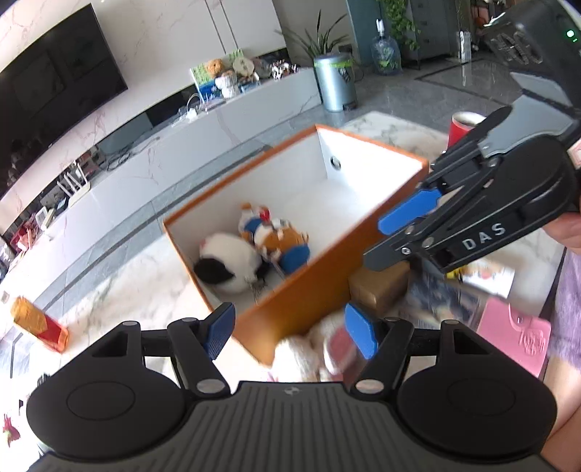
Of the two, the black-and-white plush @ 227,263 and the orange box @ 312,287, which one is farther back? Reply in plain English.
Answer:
Probably the black-and-white plush.
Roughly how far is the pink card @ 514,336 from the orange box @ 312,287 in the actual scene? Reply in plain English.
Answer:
Best guess: 23.9 cm.
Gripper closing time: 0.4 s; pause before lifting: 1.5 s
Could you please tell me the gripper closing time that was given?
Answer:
The gripper closing time is 0.4 s.
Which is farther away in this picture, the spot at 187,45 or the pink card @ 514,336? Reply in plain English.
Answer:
The farther one is the spot at 187,45.
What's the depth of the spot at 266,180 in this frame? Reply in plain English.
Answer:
42.1 cm or so.
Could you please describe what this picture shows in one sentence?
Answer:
A black gripper is held over a white marble-patterned table with an open orange-sided box containing plush toys, and more small items lie around it.
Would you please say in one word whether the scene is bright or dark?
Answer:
Bright
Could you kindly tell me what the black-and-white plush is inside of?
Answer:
The black-and-white plush is inside the open box with orange sides.
